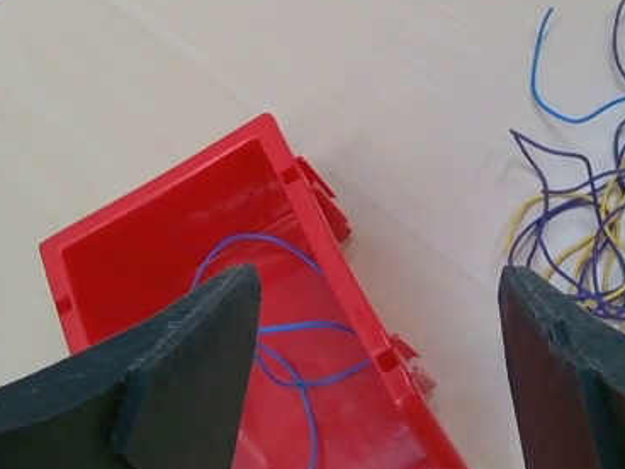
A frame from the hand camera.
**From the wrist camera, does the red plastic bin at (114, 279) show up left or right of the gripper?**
left

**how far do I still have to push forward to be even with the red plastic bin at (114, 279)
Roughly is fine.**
9 cm forward.

